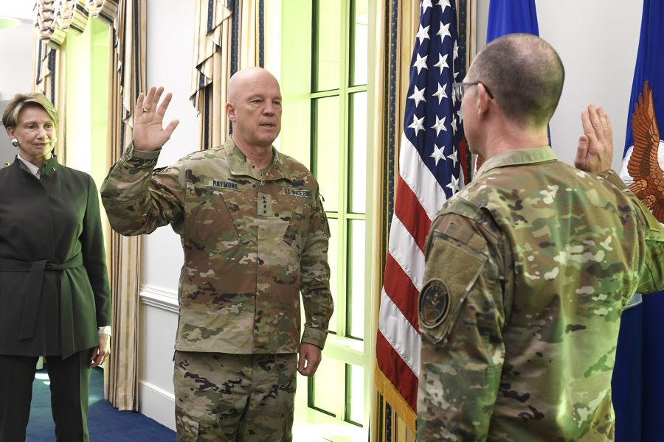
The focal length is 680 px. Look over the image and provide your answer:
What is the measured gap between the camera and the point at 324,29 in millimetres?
3564

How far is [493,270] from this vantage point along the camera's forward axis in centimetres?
115

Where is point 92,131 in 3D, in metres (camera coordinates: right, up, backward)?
(-1.99, 0.75, -5.63)

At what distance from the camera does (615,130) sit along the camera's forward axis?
212 centimetres

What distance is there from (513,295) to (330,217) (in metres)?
2.39

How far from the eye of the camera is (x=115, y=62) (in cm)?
476

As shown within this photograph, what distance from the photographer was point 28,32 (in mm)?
6871

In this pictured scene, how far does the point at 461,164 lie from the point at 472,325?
139 centimetres

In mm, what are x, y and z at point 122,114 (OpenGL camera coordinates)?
(-1432, 730, -4641)

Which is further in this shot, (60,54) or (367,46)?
(60,54)

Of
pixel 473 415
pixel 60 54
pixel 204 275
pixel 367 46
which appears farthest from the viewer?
pixel 60 54

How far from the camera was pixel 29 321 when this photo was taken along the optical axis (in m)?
2.61

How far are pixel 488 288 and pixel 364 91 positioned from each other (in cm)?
234

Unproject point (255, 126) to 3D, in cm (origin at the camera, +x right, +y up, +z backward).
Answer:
(-25, 31, -219)

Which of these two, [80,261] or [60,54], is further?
[60,54]

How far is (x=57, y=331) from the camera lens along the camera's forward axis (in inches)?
104

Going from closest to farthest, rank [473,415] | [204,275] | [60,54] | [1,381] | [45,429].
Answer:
[473,415] → [204,275] → [1,381] → [45,429] → [60,54]

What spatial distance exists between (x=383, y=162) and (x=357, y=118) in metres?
0.70

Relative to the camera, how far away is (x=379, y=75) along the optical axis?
2.76 metres

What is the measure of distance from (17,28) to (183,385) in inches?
235

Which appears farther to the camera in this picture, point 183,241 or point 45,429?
point 45,429

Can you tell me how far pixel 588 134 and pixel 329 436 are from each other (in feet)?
7.58

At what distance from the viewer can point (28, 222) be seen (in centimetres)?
263
